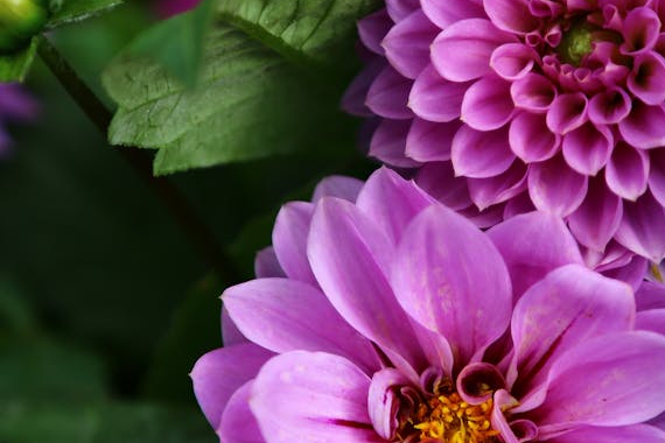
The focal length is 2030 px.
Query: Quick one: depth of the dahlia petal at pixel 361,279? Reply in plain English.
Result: 36.2 cm or so.
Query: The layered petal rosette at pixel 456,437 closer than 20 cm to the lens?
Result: no
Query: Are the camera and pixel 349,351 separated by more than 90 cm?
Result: no
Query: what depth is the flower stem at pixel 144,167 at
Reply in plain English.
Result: Estimated at 39.9 cm.
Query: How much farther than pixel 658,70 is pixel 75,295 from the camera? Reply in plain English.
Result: Depth difference is 16.1 cm.
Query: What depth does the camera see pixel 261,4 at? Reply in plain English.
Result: Pixel 261,4 sits about 36.5 cm away.
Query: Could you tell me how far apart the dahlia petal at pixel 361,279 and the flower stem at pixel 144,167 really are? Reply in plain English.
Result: About 6.1 cm.
